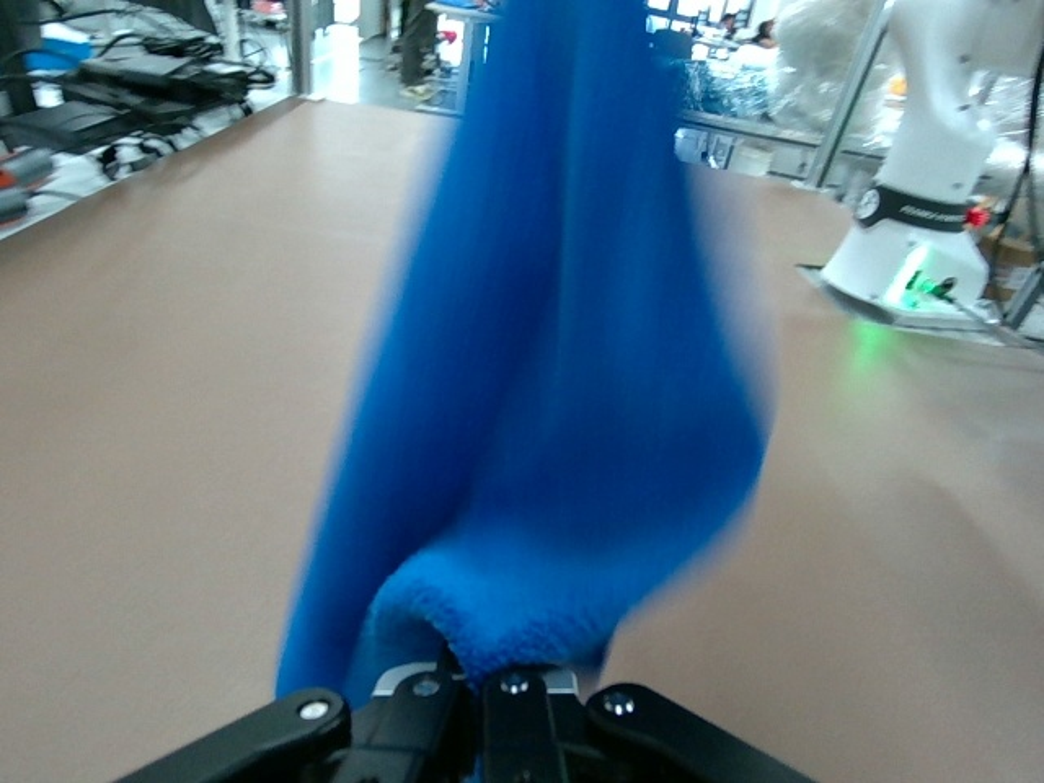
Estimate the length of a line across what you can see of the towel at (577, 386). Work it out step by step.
Actual size ≈ 8.0 cm
Opposite edges: (386, 324), (764, 447)
Size in the image = √((764 − 386)² + (447 − 324)²) = 398 px
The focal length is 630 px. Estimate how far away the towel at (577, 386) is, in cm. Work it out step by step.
Depth = focal length × actual size / size in the image = 630 × 8.0 / 398 = 12.7 cm
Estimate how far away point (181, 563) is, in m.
0.338
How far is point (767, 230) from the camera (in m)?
1.100
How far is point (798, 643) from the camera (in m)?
0.359
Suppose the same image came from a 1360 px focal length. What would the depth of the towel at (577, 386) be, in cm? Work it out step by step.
Depth = focal length × actual size / size in the image = 1360 × 8.0 / 398 = 27.3 cm
